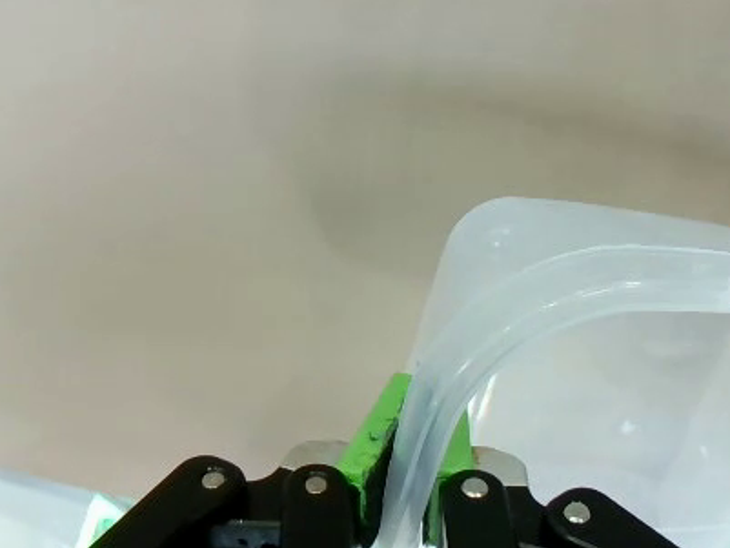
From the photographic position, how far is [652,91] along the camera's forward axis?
0.32 metres

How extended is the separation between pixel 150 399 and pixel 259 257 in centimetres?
10.3

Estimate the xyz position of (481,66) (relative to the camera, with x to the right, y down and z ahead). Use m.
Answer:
(0.060, -0.106, 0.323)

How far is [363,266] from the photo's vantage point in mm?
347

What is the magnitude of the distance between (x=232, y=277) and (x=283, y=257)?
0.094 ft

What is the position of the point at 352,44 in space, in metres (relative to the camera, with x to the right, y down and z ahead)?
(-0.006, -0.113, 0.313)

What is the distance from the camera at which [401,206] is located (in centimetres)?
34.2

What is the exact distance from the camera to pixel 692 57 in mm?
313

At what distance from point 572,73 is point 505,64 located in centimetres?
3.7

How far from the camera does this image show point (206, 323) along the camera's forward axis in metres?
0.34

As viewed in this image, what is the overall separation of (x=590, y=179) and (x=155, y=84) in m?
0.23

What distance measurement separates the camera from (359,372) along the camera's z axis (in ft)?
1.20

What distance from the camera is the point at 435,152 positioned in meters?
0.34

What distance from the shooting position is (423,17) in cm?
31.2

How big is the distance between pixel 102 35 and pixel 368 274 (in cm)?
18.3

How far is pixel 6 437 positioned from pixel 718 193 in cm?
44.4

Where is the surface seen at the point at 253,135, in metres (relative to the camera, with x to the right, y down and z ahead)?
(-0.055, -0.068, 0.318)

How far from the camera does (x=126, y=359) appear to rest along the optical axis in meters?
0.34
